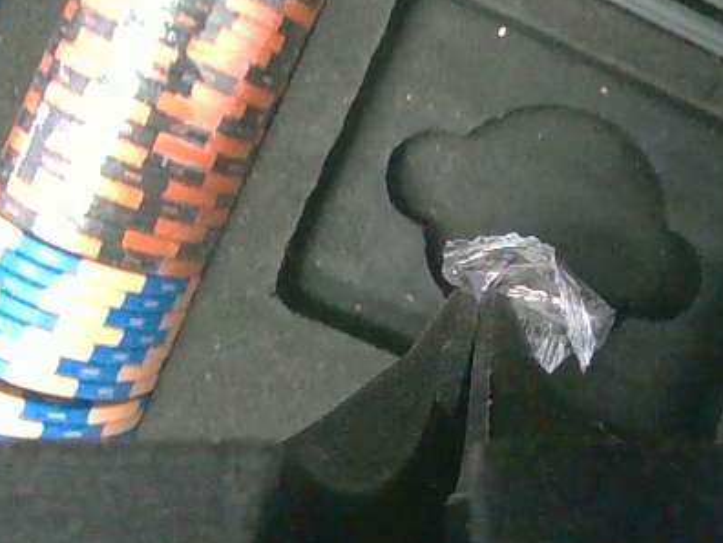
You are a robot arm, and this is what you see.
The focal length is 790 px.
From where this photo was taken, how far away is the point at (674, 373) (meters)? Answer in JSON.
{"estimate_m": 0.161}
From where this photo was taken, how far away is the point at (17, 26) (meters)? Answer in JSON.
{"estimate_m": 0.150}
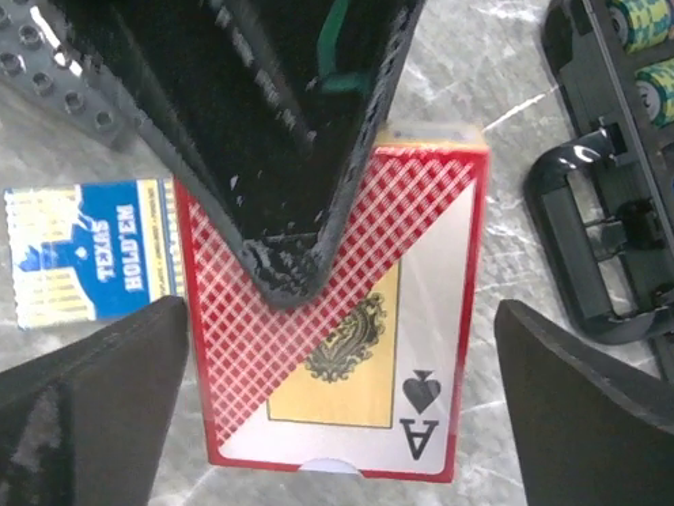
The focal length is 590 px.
From where this photo was taken, how far away is the point at (434, 478) (meters)? Answer in JSON.
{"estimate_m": 0.154}
From where this photo was taken, how far away is the point at (373, 18) (meters)? Answer in JSON.
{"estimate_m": 0.100}
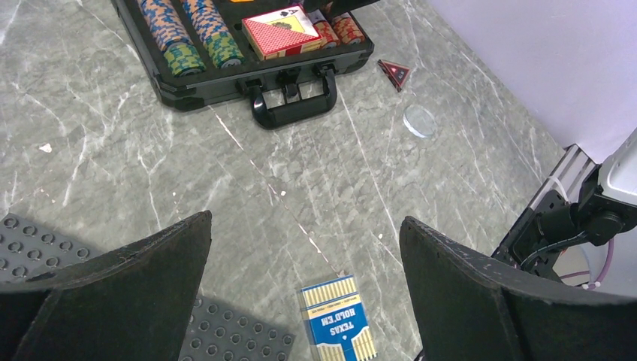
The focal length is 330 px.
From where this photo was taken, how far away is the point at (415, 238) (meters)? Answer in JSON.
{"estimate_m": 0.124}
From where this photo was taken, how far away is the point at (559, 205) (meters)? Answer in JSON.
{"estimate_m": 0.577}
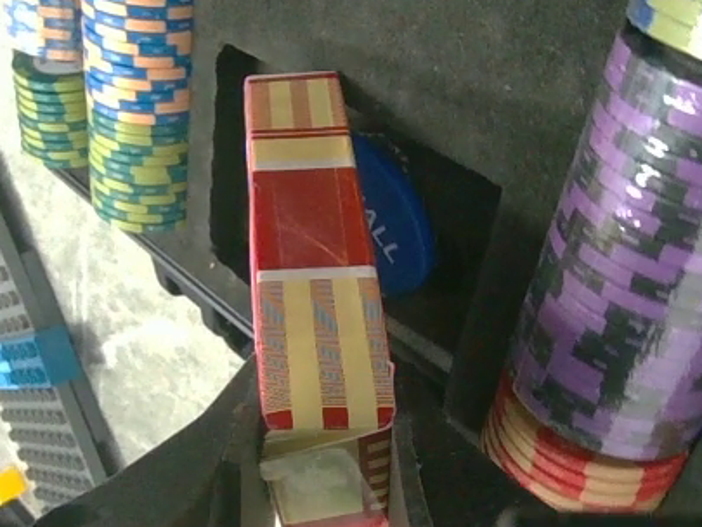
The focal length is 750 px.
From where this photo was taken, how far away is the point at (143, 77) (meters)? Answer in JSON.
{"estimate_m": 0.206}
From where this photo was taken, how far away is the point at (560, 7) (meters)? Answer in JSON.
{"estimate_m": 0.129}
